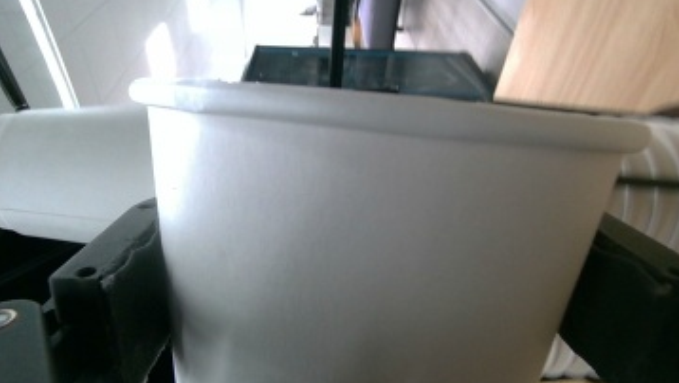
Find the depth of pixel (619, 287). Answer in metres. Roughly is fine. 0.07 metres.
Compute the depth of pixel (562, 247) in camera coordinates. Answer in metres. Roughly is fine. Roughly 0.06 metres.
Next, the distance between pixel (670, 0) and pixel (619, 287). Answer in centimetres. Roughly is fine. I'd say 27 centimetres.
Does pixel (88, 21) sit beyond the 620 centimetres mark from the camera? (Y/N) N.
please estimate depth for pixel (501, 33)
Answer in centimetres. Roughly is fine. Around 189 centimetres.
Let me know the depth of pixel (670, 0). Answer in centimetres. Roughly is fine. About 25 centimetres.
